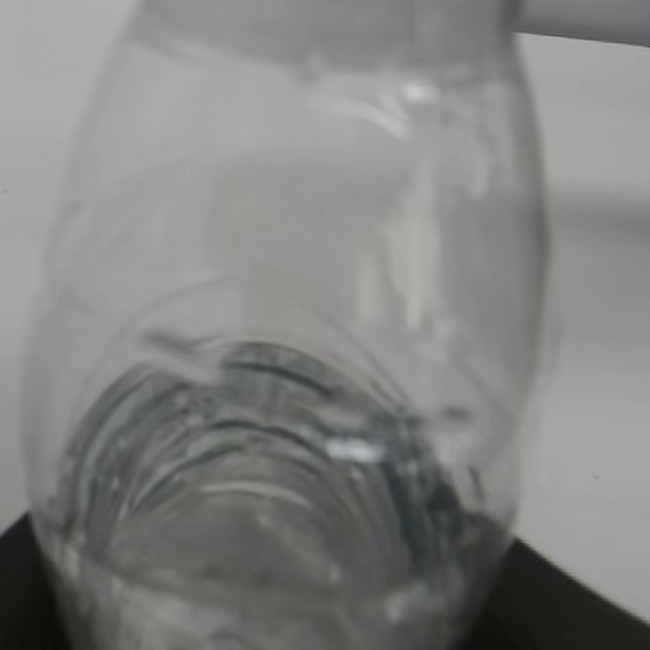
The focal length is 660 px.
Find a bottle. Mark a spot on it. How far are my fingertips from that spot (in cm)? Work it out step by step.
Where the fingertips would meet: at (249, 499), depth ≈ 12.0 cm
Bottle: at (283, 364), depth ≈ 24.6 cm
Forward = object depth − fingertip depth = 24.6 − 12.0 = 12.6 cm
Right of the fingertips ≈ 1.6 cm
Down from the fingertips ≈ -1.2 cm
Distance = √(forward² + right² + down²) = √(12.6² + 1.6² + (-1.2)²) = 12.8 cm
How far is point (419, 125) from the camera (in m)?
0.410
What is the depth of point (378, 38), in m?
0.491
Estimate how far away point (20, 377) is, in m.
0.242
